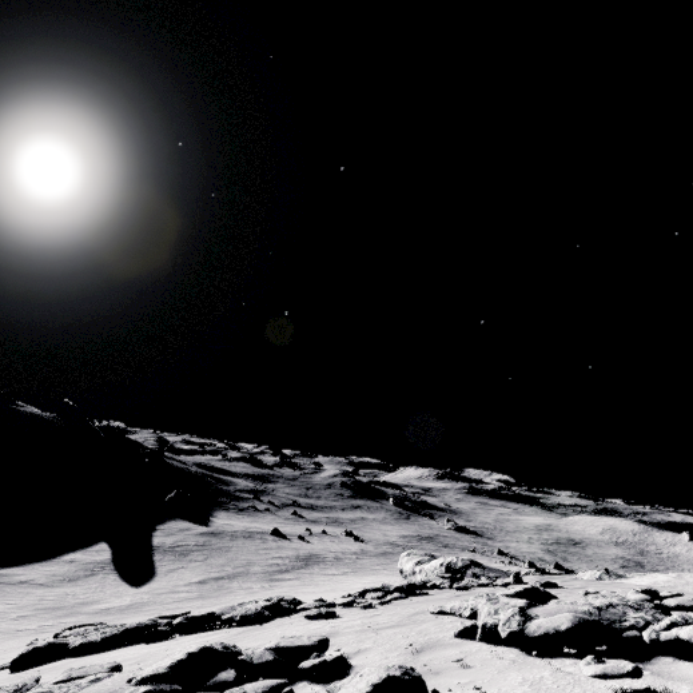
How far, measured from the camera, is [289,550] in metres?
51.4

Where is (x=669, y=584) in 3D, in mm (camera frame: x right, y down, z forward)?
(14683, 11110, 18780)

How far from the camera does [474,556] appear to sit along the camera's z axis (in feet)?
235

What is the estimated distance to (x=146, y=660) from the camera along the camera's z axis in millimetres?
8815

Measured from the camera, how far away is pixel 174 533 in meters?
55.5

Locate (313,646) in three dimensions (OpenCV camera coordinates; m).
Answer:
(-0.52, 4.73, 6.22)

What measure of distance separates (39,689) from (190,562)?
43534 millimetres

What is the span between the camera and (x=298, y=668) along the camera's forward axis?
20.6 ft

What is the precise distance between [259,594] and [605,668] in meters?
33.2

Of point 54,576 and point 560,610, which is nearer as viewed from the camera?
point 560,610

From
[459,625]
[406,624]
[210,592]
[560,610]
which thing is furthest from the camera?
[210,592]

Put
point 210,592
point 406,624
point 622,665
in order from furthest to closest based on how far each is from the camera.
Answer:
point 210,592
point 406,624
point 622,665

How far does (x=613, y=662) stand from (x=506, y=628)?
2.19 m

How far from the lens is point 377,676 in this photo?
3.94 meters

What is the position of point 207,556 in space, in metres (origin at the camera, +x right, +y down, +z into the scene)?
(-15.62, 24.24, 45.95)

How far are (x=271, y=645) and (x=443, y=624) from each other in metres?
3.67

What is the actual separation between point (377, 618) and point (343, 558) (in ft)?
147

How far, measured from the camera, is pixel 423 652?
616 centimetres

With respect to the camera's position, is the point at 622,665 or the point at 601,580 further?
the point at 601,580

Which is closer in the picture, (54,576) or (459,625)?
(459,625)

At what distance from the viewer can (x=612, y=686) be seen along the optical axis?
403 centimetres

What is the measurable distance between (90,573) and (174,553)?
9.47m

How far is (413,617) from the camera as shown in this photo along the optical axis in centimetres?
959
